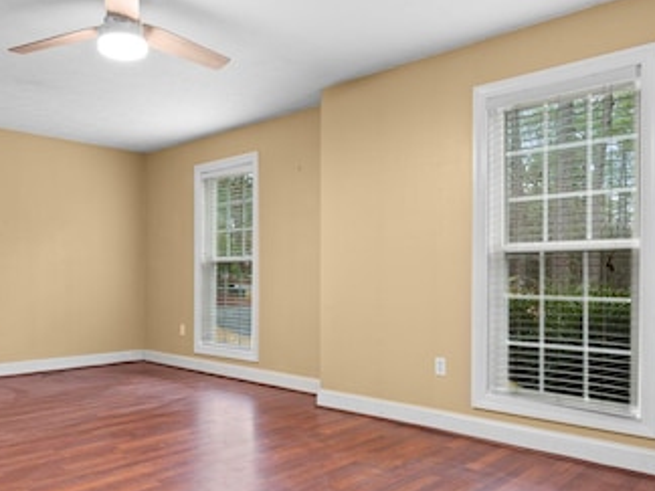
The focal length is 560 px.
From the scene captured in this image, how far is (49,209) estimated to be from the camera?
237 inches

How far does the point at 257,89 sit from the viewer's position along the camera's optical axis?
477cm

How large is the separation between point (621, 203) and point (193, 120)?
12.6ft

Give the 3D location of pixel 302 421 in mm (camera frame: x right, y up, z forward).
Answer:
(-212, -1321, 4164)

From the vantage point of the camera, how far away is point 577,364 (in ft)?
11.8

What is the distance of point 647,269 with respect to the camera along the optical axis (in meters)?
3.31

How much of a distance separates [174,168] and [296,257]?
7.32 feet

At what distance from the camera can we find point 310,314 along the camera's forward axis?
17.4ft

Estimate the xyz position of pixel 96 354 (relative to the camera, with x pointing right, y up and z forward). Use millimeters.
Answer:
(-2809, -1320, 6422)

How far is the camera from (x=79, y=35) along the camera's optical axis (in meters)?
2.99

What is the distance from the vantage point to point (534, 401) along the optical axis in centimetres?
370

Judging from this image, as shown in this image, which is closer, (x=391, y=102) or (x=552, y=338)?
(x=552, y=338)

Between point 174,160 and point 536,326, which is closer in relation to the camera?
point 536,326

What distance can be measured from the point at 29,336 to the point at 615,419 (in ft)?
18.0

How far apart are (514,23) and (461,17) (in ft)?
1.21

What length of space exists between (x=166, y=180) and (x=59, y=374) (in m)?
2.59

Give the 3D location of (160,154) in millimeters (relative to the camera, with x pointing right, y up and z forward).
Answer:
(-2119, 1131, 6859)

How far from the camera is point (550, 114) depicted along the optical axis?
12.3ft

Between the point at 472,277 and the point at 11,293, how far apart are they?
4.71 m

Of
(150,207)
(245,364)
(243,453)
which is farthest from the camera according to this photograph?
(150,207)

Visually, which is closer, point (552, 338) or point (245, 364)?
point (552, 338)

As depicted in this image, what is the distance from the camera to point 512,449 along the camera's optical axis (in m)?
3.64

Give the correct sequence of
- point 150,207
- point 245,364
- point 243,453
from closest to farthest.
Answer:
point 243,453 < point 245,364 < point 150,207
